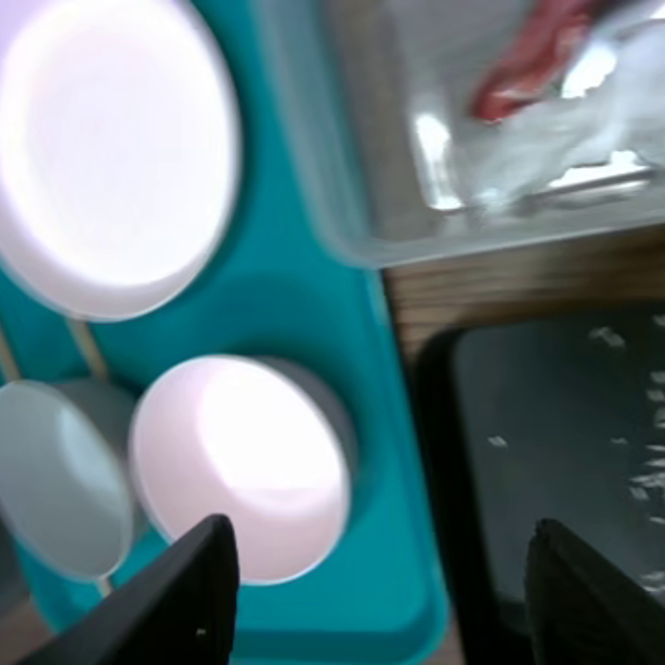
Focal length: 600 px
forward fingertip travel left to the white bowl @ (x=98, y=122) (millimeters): 277
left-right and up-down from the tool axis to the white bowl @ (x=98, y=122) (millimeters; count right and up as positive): [-158, 39]
